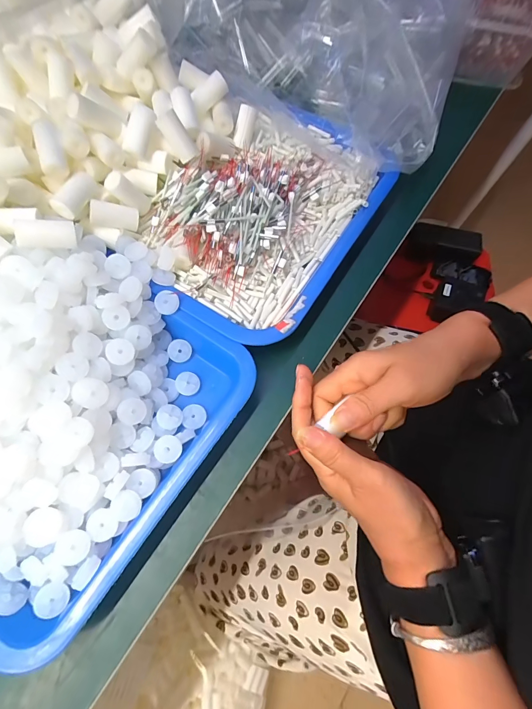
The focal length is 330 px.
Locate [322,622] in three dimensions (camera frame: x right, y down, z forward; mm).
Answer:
(65, 310, 385)

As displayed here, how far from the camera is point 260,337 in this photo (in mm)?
291

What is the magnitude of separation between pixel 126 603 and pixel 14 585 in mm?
78

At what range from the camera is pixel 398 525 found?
0.223 metres

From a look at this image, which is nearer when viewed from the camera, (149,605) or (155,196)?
(149,605)

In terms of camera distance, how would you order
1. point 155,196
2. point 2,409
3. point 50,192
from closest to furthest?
point 2,409 < point 50,192 < point 155,196

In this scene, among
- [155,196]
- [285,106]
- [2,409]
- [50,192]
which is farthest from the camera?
[285,106]

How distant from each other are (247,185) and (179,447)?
0.244 m

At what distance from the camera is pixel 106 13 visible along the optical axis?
336 mm

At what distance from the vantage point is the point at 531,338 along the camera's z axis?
0.269 m

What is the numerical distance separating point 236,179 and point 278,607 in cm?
50.6

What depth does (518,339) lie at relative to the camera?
27.0 cm

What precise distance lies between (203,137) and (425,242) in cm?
48.3

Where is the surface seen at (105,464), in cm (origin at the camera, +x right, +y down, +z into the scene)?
(-11.8, 8.0, 24.4)

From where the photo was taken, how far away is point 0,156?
259 mm

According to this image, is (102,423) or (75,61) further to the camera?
(75,61)

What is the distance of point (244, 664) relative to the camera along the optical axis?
2.205 feet

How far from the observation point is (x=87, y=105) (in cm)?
28.1

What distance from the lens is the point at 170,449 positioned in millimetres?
258

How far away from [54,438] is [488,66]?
68.7 cm

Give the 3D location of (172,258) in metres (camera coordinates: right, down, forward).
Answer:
(-0.087, -0.089, 0.310)

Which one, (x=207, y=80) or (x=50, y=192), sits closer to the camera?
(x=50, y=192)

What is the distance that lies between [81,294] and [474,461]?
13.99 inches
